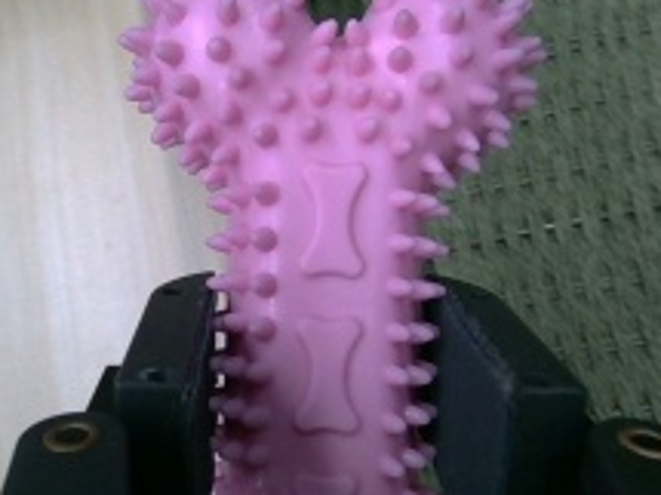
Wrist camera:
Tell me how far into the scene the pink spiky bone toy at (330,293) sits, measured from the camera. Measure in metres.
~0.076m
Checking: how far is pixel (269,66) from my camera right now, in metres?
~0.077m
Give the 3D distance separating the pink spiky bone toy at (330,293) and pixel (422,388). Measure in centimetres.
~2.1cm
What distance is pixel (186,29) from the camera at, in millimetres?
~77mm
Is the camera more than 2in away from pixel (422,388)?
Yes
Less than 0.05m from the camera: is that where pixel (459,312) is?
No
